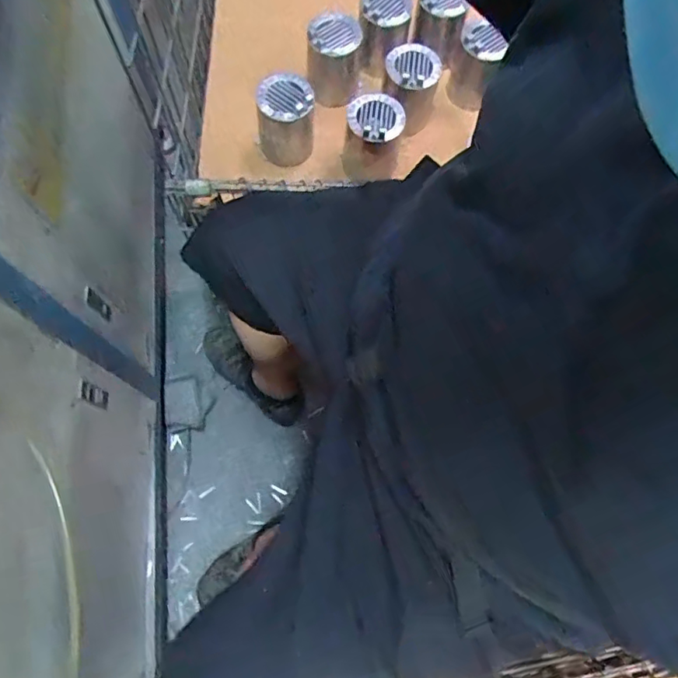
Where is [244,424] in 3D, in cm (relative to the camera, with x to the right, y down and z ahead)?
(-20.7, 18.9, 117.7)

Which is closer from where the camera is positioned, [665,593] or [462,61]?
[665,593]

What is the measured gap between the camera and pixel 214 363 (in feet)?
3.895

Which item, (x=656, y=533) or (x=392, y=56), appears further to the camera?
(x=392, y=56)

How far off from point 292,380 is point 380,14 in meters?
0.634

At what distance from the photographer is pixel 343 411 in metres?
0.514

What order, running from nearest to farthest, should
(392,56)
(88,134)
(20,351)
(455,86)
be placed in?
(20,351) < (392,56) < (455,86) < (88,134)

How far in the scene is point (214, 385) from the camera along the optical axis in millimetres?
1179

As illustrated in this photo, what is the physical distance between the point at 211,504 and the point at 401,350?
2.700 ft

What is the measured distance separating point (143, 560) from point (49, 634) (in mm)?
326

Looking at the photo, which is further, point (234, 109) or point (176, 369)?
point (176, 369)

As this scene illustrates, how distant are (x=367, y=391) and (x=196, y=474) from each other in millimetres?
794

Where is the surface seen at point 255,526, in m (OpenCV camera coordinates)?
(-0.171, 0.383, 1.097)

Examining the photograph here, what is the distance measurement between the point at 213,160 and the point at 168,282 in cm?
39.1

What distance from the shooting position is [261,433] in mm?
1174

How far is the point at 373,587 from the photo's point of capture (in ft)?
1.642

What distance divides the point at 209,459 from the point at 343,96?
0.767 meters

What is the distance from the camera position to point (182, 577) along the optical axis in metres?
1.046

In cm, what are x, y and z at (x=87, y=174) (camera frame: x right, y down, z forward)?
(-55.0, -35.9, 116.6)

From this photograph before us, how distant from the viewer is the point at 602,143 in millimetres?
294

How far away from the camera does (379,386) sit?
0.437 metres

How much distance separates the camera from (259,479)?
1141 mm

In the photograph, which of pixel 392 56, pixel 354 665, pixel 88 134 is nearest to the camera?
pixel 354 665
